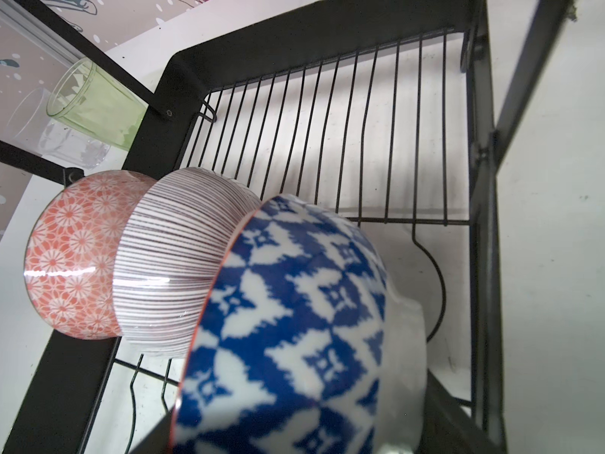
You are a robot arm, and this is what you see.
Is the camera closer to the blue bowl at (296, 314) than to the spot at pixel (222, 145)?
Yes

Tell me the distance from the viewpoint to the spot at pixel (336, 319). [inches]
Somewhere near 2.6 in.

Is the spot at pixel (116, 292) nearer to the camera than the spot at pixel (163, 432), or the other way round?
It's the spot at pixel (163, 432).

Quick one: the spot at pixel (310, 289) nearer the lens than the spot at pixel (424, 147)?
Yes

Where along the depth axis is the spot at pixel (42, 403), counting from the camera, in inches?
I'd estimate 7.8 in.

